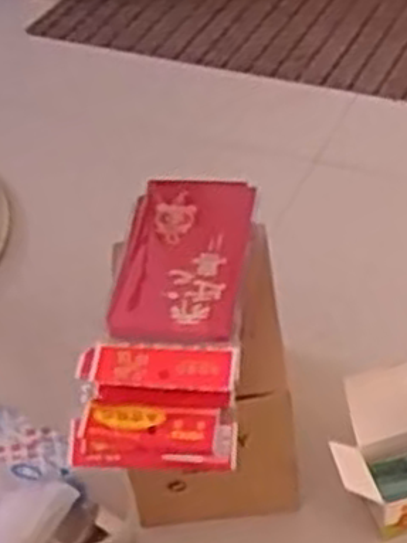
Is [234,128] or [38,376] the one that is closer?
[234,128]

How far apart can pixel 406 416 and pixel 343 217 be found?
33.4 centimetres

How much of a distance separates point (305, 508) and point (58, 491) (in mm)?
194

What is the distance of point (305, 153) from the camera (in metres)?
1.166

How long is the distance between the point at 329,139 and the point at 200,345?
0.547 m

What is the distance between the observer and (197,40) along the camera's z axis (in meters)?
1.329

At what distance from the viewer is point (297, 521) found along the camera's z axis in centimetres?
75.3

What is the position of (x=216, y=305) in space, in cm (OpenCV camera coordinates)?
(0.9, 2.5, 70.0)

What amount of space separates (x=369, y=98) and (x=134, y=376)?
643 millimetres

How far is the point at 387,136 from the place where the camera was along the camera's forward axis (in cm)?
114.3

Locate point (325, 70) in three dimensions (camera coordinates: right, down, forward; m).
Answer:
(0.155, -0.253, 1.250)

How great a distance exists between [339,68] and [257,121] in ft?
0.425

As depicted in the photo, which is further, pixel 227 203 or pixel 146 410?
pixel 227 203

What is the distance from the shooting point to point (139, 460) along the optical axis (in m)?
0.669

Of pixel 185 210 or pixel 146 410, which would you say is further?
pixel 185 210

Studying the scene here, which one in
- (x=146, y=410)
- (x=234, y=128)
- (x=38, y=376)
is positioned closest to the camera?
(x=146, y=410)

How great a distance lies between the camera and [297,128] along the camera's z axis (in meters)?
1.188

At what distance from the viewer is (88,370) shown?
2.258ft

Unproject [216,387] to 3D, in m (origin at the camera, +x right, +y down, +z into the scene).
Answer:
(0.009, 0.079, 0.655)

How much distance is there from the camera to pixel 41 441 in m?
0.845

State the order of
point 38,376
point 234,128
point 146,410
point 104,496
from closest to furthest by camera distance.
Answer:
1. point 146,410
2. point 104,496
3. point 234,128
4. point 38,376

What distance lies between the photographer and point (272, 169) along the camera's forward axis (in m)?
1.164

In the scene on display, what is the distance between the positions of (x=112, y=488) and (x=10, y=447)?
0.136 metres
